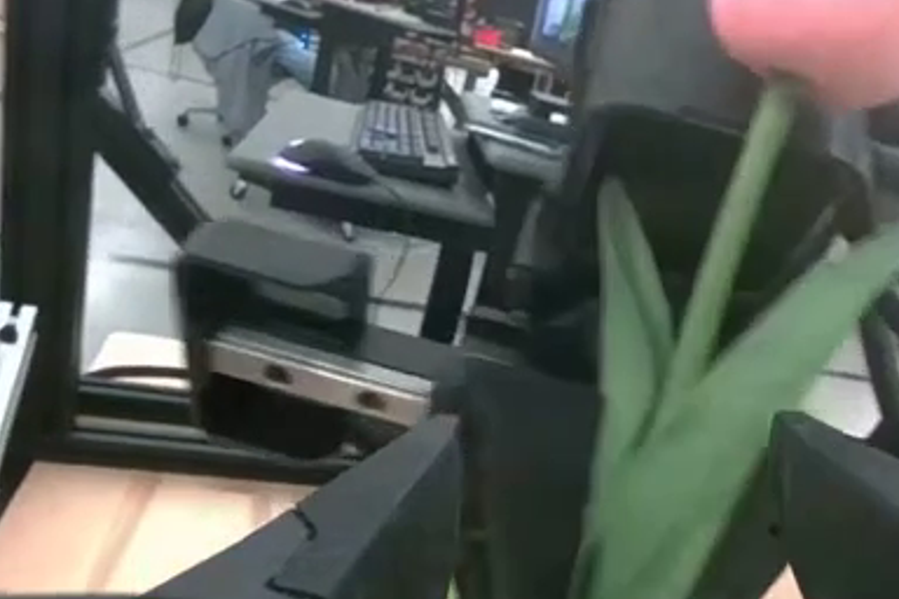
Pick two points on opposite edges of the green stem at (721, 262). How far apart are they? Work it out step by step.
Real size: about 5.5 cm
Edges: (675, 398), (784, 82)
Apparent size = sqrt((784 - 675)^2 + (398 - 82)^2) = 334 px
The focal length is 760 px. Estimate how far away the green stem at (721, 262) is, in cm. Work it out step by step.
Distance from the camera = focal length * real size / apparent size = 760 * 5.5 / 334 = 12.5 cm
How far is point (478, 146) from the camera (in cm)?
111.7
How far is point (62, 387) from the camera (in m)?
0.457
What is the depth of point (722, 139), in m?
0.134
